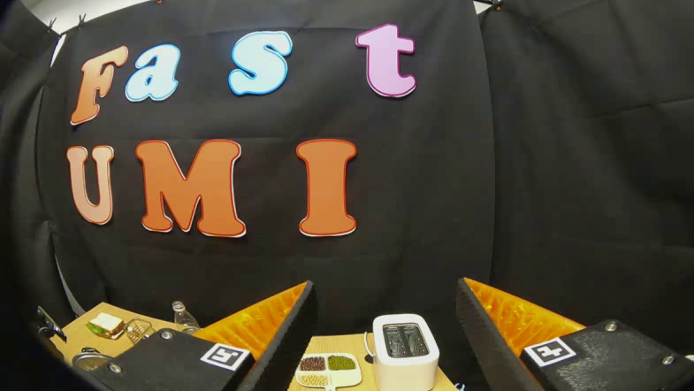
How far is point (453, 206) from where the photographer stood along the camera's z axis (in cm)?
102.8

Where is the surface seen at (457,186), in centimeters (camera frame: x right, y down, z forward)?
(42.3, -3.4, 102.8)

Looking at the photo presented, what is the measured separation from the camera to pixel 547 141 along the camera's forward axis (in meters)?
0.808

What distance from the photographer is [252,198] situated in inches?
35.81

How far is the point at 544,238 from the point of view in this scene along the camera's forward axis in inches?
32.46

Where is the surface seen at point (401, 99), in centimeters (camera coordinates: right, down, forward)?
(20.0, -40.2, 97.9)

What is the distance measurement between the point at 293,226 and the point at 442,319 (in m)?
0.757

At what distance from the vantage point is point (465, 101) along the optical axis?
1.023 m

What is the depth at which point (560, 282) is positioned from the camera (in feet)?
2.369

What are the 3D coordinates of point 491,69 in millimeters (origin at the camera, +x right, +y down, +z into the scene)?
(672, -664, 1082)

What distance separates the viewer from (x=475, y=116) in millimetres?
1032

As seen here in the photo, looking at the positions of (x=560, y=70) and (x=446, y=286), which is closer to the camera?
(x=560, y=70)

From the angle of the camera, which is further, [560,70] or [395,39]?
[395,39]

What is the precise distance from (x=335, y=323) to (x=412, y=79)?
3.614ft

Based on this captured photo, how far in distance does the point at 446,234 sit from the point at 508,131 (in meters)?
0.551

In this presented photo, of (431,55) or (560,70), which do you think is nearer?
(560,70)

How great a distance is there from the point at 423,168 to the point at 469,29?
81.6 centimetres

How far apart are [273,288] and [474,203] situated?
0.843 meters

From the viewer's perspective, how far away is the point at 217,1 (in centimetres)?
86.2

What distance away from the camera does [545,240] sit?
81.4 cm

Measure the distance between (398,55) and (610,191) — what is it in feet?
3.108
